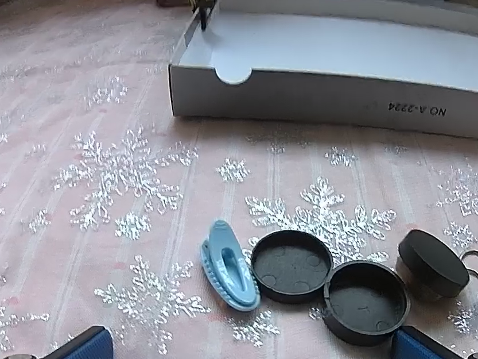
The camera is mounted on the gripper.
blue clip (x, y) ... (230, 273)
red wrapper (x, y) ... can't see any red wrapper
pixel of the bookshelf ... bookshelf not visible
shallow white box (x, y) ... (384, 108)
